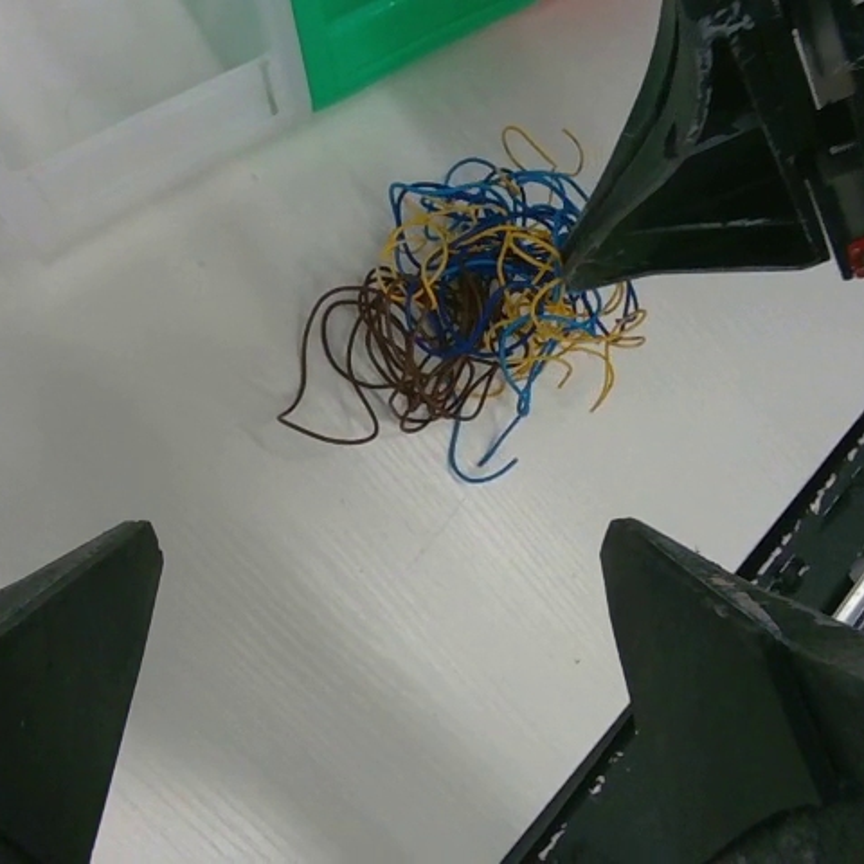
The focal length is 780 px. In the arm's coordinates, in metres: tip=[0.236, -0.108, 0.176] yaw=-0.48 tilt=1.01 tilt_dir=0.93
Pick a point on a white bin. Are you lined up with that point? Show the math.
White bin: at (92, 94)
Where the gripper would land, going straight down: (278, 523)
Gap right in the image ≈ -0.076 m
Gap up in the image ≈ 0.169 m
Image right, in the arm's axes = (cos(yaw), sin(yaw)) = (cos(-0.48), sin(-0.48)) = (0.887, -0.462)
Image up, in the arm's axes = (-sin(yaw), cos(yaw)) = (0.462, 0.887)
Move = gap right · image right + gap up · image up = -0.076 · (0.887, -0.462) + 0.169 · (0.462, 0.887) = (0.011, 0.185) m
New position = tip + move = (0.236, -0.108) + (0.011, 0.185) = (0.247, 0.077) m
Distance to move = √(0.011² + 0.185²) = 0.185 m
Lined up (within 0.02 m)? 0.185 ≥ 0.02, so no
